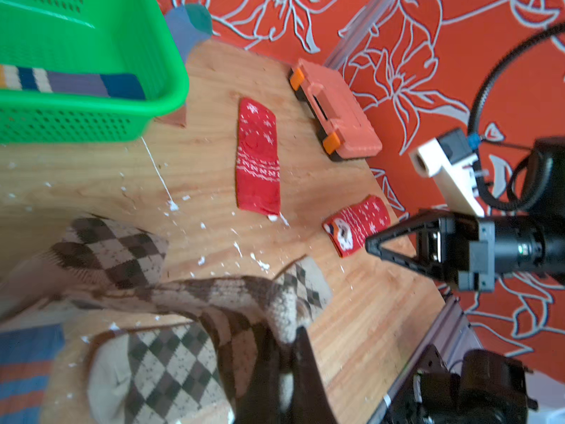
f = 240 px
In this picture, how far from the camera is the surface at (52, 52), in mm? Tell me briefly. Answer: Maybe 294 mm.
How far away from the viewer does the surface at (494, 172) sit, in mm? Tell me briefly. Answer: Around 521 mm.
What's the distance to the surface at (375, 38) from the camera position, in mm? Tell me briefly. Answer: Maybe 656 mm.
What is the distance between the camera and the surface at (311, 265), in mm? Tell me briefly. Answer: Roughly 384 mm from the viewpoint.
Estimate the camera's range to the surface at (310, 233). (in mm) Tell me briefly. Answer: Maybe 419 mm.
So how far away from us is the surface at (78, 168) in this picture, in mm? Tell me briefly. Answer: Maybe 263 mm.
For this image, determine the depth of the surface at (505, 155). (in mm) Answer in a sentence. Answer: It's roughly 502 mm from the lens.
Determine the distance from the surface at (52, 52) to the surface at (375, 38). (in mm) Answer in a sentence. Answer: It comes to 713 mm.
